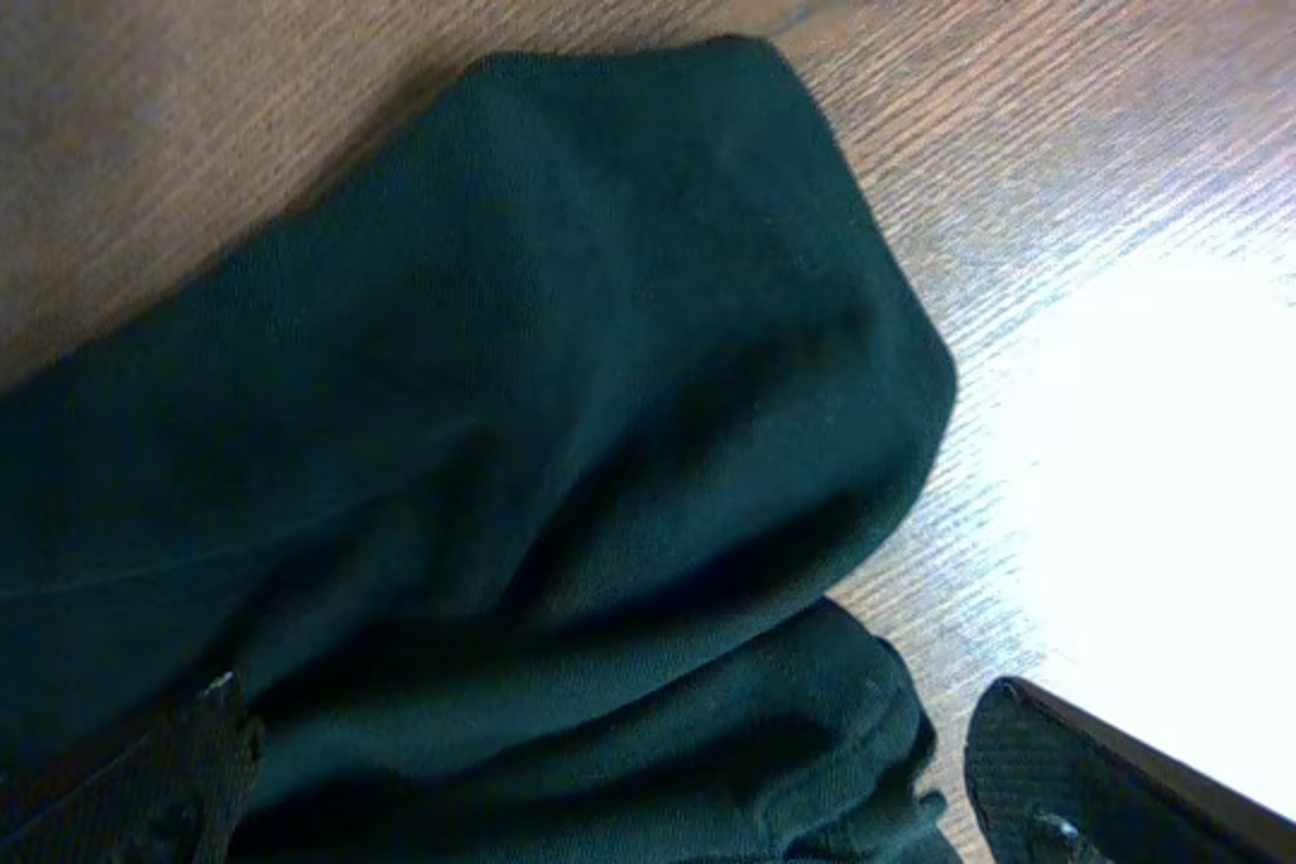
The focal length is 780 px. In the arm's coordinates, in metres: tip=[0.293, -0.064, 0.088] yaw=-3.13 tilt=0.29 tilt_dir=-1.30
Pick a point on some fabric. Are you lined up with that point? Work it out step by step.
Fabric: at (469, 478)
Going straight down, the gripper lands at: (638, 541)
Gap right in the picture: about -0.039 m
Gap up in the picture: about 0.011 m
Picture right, in the arm's axes = (cos(yaw), sin(yaw)) = (cos(-3.13), sin(-3.13)) = (-1.000, -0.012)
Picture up, in the arm's axes = (-sin(yaw), cos(yaw)) = (0.012, -1.000)
Move = gap right * picture right + gap up * picture up = -0.039 * (-1.000, -0.012) + 0.011 * (0.012, -1.000) = (0.039, -0.011) m
Goal = tip + move = (0.293, -0.064) + (0.039, -0.011) = (0.332, -0.075) m
Length of the move = sqrt(0.039^2 + (-0.011)^2) = 0.041 m
Lined up (within 0.02 m)? 0.041 >= 0.02, so no
